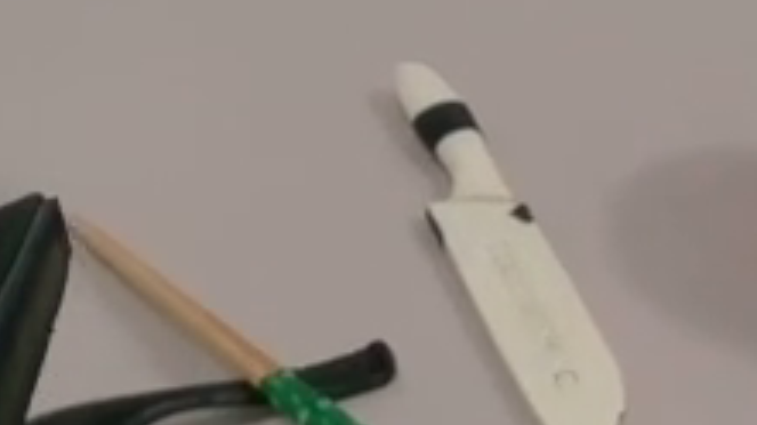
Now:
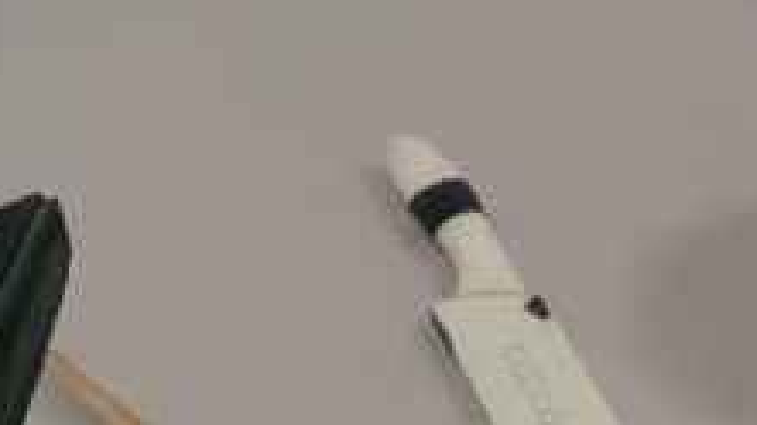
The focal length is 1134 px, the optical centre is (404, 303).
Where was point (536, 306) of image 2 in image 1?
[521, 212]
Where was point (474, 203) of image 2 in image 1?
[470, 122]
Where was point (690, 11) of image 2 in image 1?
out of view
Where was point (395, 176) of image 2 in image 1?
[401, 97]
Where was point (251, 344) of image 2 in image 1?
[264, 226]
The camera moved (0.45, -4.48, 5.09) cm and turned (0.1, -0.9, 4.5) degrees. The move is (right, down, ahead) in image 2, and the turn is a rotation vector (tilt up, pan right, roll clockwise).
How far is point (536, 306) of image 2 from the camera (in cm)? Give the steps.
Same point in image 1: (521, 212)
Lens distortion: small
With the camera's turn undone = (521, 212) rotated by (-0.1, 0.9, -4.5) degrees = (532, 204)
Parallax in y = 204 − 306 = -102 px
Pixels from centre = 204 − 303 = -99 px
Depth = (focal length × move down − pixels from centre × move ahead) ÷ parallax = (1134 × (-4.48) − (-99) × 5.09) ÷ (-102) = (-5080.32 − (-503.91)) ÷ (-102) = -4576.41 ÷ (-102) = 44.9 cm
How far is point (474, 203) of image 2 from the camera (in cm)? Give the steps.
Same point in image 1: (470, 122)
Lens distortion: small
With the camera's turn undone = (470, 122) rotated by (-0.1, 0.9, -4.5) degrees = (474, 119)
Parallax in y = 119 − 203 = -84 px
Pixels from centre = 119 − 303 = -184 px
Depth = (focal length × move down − pixels from centre × move ahead) ÷ parallax = (1134 × (-4.48) − (-184) × 5.09) ÷ (-84) = (-5080.32 − (-936.56)) ÷ (-84) = -4143.76 ÷ (-84) = 49.3 cm
